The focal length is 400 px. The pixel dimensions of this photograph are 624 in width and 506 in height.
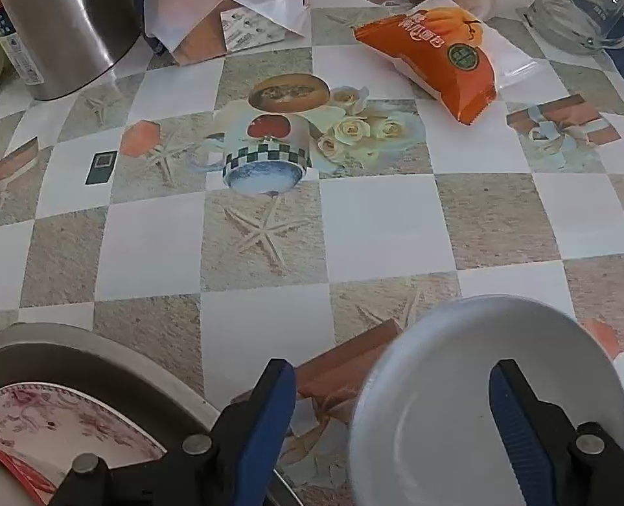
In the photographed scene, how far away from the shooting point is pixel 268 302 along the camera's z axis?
19.7cm

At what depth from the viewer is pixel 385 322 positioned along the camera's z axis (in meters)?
0.190

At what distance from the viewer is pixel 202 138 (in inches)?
9.47

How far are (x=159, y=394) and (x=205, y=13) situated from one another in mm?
226

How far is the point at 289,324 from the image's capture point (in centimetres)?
19.2

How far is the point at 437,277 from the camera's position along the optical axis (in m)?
0.197

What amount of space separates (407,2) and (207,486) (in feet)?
1.214

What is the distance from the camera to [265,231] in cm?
21.3

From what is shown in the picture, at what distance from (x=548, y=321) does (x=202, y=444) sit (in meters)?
0.132

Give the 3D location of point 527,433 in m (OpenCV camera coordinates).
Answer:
(0.048, 0.042, 0.074)

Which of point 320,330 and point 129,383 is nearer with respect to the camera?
point 129,383

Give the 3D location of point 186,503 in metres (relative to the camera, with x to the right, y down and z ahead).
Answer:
(-0.026, 0.046, 0.062)

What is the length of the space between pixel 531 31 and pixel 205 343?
0.367m

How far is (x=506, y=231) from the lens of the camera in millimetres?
205

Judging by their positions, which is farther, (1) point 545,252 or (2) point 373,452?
(1) point 545,252

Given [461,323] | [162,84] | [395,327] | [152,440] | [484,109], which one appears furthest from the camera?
[162,84]

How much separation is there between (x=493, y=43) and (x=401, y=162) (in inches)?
4.35

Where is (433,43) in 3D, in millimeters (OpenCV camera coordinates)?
(71, -135, 219)

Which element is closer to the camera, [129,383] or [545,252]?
[129,383]

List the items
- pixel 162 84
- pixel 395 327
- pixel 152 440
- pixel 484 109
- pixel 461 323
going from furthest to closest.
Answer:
pixel 162 84 > pixel 484 109 > pixel 395 327 > pixel 461 323 > pixel 152 440

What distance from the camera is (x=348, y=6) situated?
0.296 metres

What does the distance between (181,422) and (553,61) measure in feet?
1.199

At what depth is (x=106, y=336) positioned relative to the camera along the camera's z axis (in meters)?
0.194
